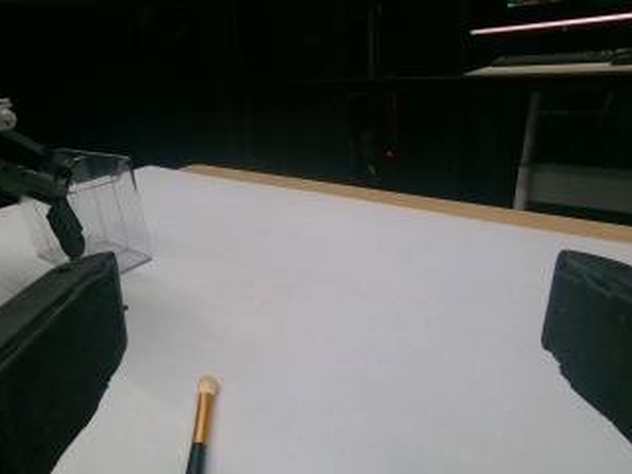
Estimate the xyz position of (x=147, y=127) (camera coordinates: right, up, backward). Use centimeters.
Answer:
(-59.9, 38.8, -148.6)

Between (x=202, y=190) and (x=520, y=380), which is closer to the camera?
(x=520, y=380)

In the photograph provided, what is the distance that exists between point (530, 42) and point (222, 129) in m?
1.175

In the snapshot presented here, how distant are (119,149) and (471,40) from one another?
4.253ft

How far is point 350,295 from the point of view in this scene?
341mm

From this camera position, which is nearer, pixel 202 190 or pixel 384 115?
pixel 202 190

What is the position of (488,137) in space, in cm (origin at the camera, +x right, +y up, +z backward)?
(73.9, 42.9, -188.1)

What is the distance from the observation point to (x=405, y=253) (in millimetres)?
401

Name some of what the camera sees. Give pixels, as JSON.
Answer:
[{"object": "clear box", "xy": [99, 210]}]

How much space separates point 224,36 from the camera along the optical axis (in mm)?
1567

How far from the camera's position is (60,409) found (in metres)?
0.064

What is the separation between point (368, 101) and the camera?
85.70 inches

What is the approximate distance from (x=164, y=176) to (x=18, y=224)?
0.232 metres

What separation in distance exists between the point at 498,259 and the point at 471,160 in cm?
167.9

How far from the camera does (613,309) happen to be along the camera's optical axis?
7.3cm

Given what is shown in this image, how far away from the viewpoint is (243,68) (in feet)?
5.468

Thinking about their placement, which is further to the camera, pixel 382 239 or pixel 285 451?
pixel 382 239

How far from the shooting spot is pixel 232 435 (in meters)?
0.218
